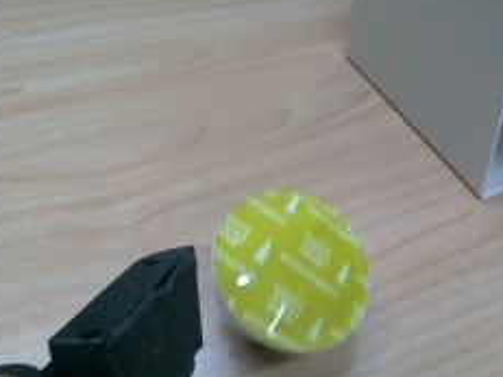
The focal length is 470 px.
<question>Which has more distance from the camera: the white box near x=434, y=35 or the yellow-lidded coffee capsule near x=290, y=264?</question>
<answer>the white box</answer>
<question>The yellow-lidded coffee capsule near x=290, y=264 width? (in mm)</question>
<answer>about 50 millimeters</answer>
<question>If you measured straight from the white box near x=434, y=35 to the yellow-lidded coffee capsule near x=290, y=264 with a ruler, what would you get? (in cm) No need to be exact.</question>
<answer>about 13 centimeters</answer>
